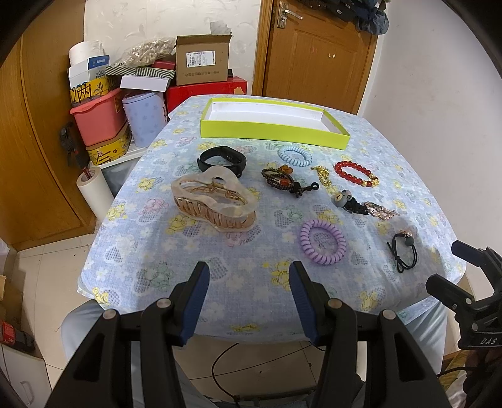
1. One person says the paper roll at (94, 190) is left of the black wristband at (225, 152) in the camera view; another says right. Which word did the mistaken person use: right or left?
Right
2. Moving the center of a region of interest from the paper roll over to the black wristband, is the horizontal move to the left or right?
Right
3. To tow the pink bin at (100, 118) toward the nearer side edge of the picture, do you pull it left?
Yes
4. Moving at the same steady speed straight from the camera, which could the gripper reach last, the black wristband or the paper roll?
The paper roll
